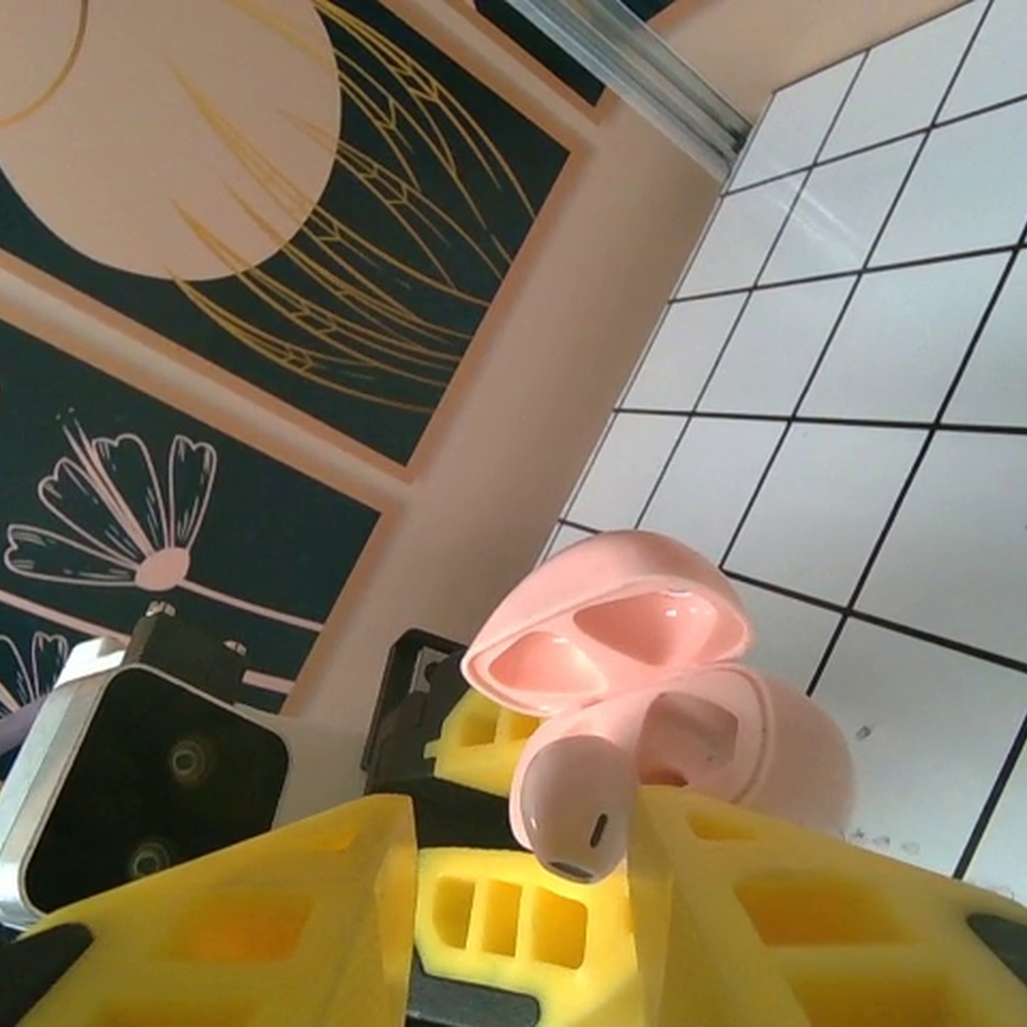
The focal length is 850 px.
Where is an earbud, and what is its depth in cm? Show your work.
Position in the image: (578, 790)
Edges: (564, 875), (589, 734)
Apparent size = √((589 - 564)² + (875 - 734)²) = 143 px
Real size ≈ 1.8 cm
Distance = focal length × real size / apparent size = 850 × 1.8 / 143 = 10.7 cm
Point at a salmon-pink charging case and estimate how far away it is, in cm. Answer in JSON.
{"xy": [617, 642], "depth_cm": 11.6}
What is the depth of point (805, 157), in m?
0.61
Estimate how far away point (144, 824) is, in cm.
14.9
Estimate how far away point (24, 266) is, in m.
0.58
